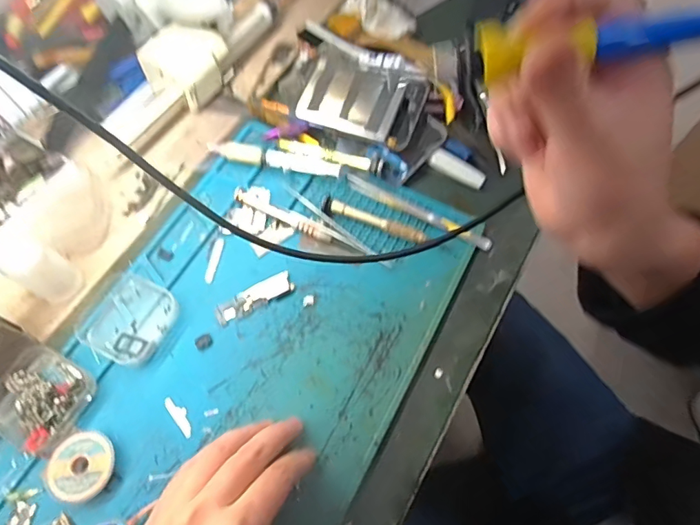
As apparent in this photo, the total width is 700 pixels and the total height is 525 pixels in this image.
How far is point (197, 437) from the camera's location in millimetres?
332

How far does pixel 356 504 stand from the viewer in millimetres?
312

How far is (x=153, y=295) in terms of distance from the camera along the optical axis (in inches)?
14.79

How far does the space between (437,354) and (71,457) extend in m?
0.269

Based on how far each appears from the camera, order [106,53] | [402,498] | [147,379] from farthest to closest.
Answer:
[106,53]
[147,379]
[402,498]

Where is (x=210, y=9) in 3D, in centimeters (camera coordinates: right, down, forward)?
(-12.9, -23.4, 42.7)

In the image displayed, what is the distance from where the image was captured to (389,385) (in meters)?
0.342

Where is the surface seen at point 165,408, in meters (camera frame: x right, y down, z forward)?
(-0.136, 0.108, 0.341)

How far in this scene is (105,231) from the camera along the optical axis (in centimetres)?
41.3

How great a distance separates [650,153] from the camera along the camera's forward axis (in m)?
0.204

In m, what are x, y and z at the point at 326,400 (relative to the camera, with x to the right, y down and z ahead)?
(-0.017, 0.102, 0.340)

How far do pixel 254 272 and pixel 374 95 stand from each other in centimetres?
19.3

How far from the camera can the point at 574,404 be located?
54.1 centimetres

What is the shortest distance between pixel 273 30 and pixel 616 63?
391 mm

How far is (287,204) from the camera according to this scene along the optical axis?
16.13 inches

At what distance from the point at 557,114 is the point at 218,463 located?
25.8cm

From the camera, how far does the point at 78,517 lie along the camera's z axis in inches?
12.26

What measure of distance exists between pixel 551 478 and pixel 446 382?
282 mm

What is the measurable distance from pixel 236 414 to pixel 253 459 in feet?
0.212

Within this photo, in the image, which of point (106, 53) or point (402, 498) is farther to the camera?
point (106, 53)

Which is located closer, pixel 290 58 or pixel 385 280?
pixel 385 280

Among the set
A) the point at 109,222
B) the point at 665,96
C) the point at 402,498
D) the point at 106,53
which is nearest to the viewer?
the point at 665,96

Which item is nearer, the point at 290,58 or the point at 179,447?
the point at 179,447
